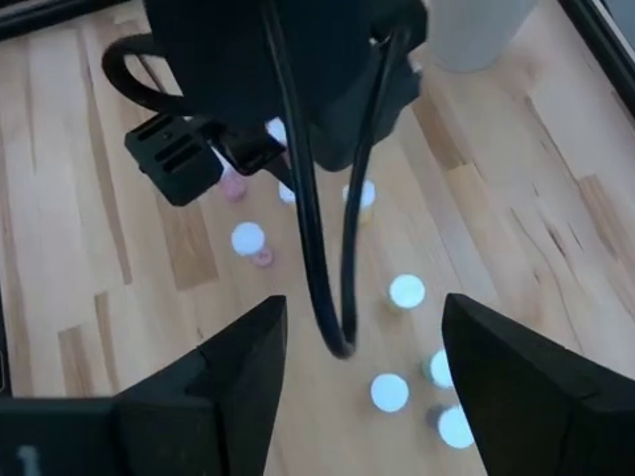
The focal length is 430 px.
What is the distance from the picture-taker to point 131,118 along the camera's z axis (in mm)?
523

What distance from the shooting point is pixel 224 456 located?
62 millimetres

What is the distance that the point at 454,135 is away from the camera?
483mm

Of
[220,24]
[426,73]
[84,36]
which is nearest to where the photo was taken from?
[220,24]

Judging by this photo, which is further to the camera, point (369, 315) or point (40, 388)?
point (40, 388)

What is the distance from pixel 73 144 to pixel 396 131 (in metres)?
0.383

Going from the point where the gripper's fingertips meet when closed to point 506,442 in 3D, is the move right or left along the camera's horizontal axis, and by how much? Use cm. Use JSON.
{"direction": "right", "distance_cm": 2.0}

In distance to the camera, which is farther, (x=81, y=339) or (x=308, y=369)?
(x=81, y=339)

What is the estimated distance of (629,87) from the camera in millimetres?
469

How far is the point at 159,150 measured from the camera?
222mm

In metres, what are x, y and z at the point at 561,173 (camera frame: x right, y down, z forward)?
(0.265, -0.070, 0.458)

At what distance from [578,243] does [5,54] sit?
0.734 m

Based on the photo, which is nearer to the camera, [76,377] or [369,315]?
[369,315]

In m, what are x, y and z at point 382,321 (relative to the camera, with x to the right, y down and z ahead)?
(0.059, 0.075, 0.384)

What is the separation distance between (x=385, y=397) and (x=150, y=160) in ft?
0.732

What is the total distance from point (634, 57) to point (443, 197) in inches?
11.20

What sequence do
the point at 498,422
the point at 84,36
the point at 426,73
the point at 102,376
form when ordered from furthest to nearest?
the point at 84,36
the point at 426,73
the point at 102,376
the point at 498,422

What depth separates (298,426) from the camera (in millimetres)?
365

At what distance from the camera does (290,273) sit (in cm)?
40.5

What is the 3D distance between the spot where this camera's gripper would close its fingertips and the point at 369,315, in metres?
0.284

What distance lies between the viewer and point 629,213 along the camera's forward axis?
1.439 ft

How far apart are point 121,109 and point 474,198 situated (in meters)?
0.429

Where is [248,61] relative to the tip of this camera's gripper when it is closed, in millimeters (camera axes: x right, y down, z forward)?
(-34, -70, 17)

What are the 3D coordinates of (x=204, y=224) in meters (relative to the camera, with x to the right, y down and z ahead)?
(-0.123, -0.015, 0.475)

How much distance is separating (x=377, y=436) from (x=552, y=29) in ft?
1.660

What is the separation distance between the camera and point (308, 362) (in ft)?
1.247

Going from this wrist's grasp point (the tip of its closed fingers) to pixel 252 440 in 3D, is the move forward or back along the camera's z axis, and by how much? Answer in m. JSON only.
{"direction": "back", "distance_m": 0.033}
